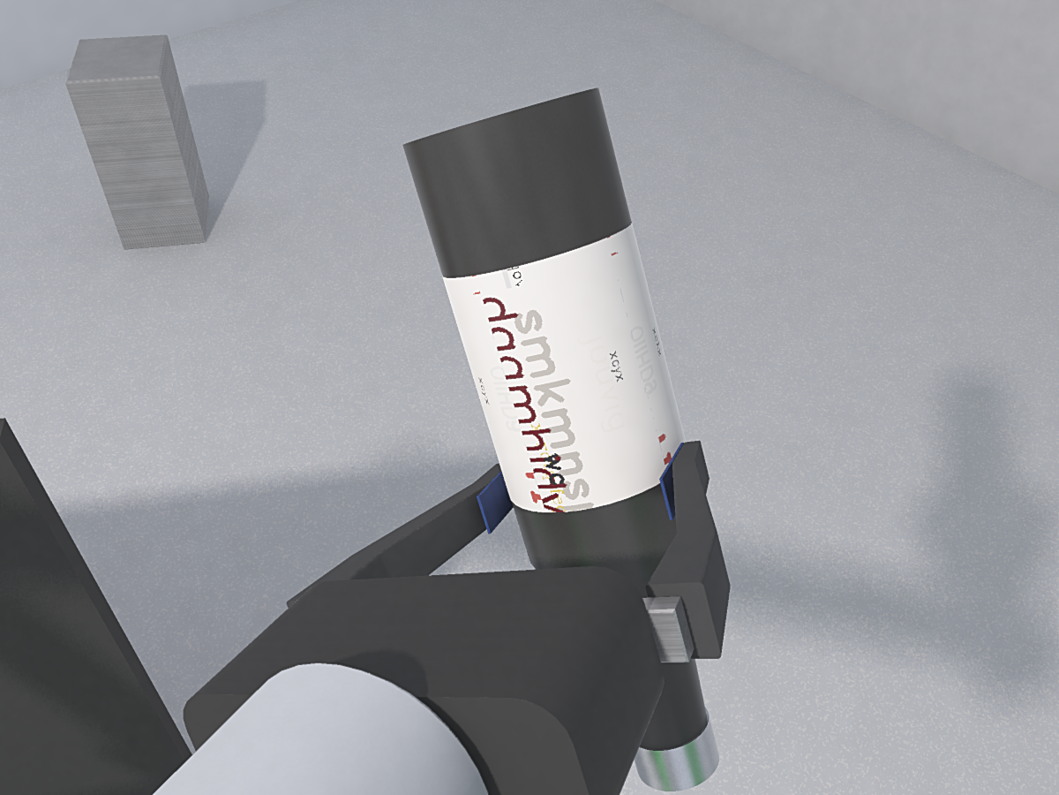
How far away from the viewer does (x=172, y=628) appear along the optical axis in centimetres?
153.7

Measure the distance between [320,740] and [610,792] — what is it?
0.055 m

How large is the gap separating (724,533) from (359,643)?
61.32 inches

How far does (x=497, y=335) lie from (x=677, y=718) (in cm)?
14.7

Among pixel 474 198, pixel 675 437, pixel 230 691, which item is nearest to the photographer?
pixel 230 691

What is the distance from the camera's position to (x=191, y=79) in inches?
109.63

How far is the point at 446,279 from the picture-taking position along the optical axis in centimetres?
27.9

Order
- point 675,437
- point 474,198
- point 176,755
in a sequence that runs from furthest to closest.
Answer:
point 176,755
point 675,437
point 474,198

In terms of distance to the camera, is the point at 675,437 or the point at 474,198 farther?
the point at 675,437

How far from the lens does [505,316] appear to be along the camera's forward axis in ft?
0.875

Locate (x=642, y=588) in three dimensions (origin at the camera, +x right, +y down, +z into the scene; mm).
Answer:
(35, 59, 291)

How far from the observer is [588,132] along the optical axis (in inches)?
10.26

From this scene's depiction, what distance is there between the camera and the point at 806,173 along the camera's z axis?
251.9 cm

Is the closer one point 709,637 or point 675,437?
point 709,637

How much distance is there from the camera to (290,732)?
15.8cm

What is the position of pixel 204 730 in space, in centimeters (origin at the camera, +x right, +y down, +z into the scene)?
(-7.0, 7.2, 20.3)

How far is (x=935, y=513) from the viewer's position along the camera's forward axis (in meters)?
1.740

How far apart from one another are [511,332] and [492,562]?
1408 millimetres

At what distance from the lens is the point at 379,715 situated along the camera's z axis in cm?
16.4

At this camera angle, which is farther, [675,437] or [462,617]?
[675,437]

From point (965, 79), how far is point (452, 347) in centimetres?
162.0

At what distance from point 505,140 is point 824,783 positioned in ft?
4.519

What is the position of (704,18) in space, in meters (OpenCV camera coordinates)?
(0.580, -1.253, 3.118)
